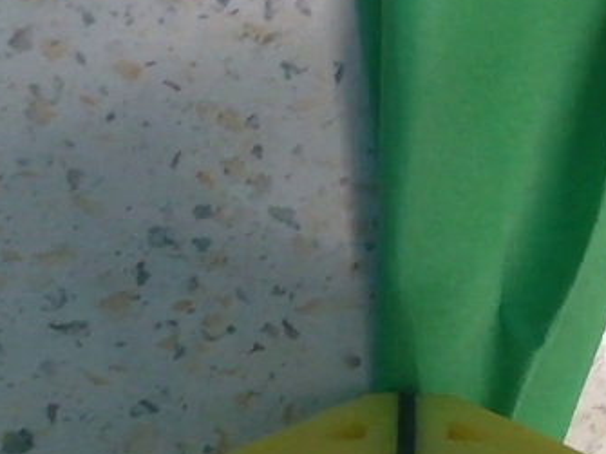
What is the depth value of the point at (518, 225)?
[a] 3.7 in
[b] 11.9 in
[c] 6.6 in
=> a
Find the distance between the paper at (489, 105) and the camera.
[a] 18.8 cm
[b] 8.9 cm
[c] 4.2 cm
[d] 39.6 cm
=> b
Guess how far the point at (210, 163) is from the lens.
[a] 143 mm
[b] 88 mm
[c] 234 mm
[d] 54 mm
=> b
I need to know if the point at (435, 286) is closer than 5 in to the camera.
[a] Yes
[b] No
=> a
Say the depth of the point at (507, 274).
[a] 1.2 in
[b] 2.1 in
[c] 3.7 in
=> c
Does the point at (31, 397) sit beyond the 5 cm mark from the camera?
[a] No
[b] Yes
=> b
